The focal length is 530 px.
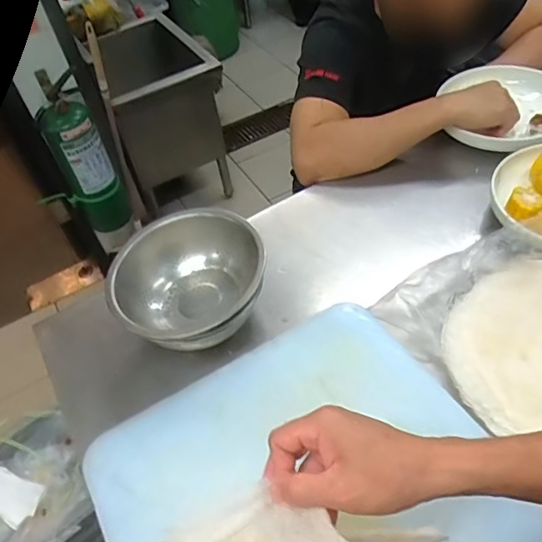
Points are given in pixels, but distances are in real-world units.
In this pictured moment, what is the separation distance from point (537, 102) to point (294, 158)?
1.434 feet

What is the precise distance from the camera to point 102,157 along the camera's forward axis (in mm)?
1527

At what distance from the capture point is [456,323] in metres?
0.66

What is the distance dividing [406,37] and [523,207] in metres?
0.41

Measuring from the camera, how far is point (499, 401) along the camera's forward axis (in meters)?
0.60

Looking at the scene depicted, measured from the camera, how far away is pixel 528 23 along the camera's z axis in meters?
1.02

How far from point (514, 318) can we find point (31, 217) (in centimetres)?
209.0

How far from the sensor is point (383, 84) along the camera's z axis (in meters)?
1.01

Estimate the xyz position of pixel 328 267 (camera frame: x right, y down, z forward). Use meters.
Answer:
(0.087, -0.006, 0.791)

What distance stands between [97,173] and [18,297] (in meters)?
1.09

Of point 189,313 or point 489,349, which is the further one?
point 189,313

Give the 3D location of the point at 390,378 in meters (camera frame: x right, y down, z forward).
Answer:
(0.139, 0.124, 0.615)

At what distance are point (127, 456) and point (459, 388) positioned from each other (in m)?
0.39

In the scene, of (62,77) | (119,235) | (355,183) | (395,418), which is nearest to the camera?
(395,418)

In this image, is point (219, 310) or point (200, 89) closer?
point (219, 310)

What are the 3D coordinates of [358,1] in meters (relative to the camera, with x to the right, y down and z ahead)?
(0.161, -0.495, 0.971)

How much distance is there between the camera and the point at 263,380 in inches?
25.06

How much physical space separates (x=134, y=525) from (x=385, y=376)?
0.32 m

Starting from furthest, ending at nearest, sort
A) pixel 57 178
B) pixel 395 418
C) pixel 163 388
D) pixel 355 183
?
pixel 57 178 > pixel 355 183 > pixel 163 388 > pixel 395 418

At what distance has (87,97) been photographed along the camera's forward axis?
4.914ft

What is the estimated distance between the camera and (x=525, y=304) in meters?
0.68

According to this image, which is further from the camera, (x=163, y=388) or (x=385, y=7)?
(x=385, y=7)

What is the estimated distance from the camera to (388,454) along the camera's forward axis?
0.36m
